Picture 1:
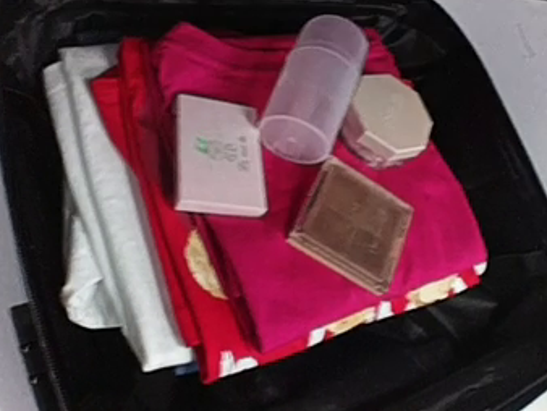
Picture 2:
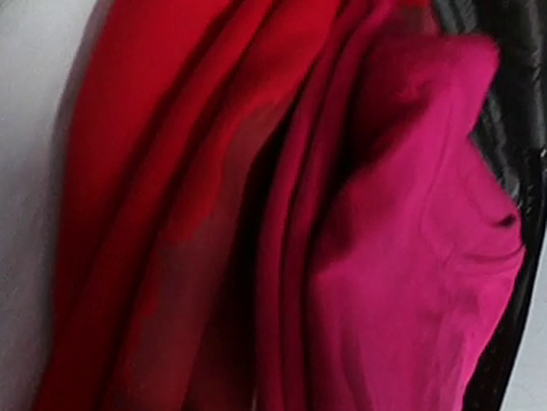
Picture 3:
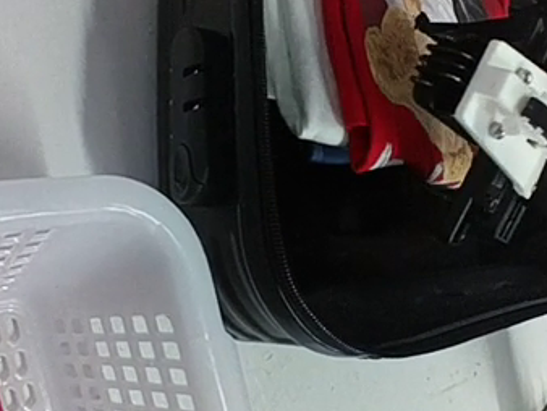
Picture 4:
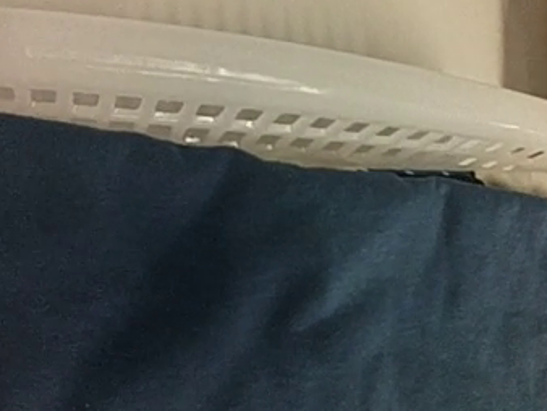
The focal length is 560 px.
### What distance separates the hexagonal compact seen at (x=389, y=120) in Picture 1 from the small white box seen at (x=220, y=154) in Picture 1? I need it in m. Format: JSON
{"value_m": 0.125}

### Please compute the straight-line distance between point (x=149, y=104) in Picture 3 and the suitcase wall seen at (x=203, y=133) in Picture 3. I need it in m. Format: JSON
{"value_m": 0.097}

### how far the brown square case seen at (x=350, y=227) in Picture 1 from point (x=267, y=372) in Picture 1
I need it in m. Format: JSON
{"value_m": 0.108}

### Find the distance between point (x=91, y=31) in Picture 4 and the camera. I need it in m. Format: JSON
{"value_m": 0.113}

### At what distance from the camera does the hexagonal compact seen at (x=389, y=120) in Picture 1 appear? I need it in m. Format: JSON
{"value_m": 0.373}

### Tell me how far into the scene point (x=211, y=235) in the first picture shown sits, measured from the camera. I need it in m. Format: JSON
{"value_m": 0.311}

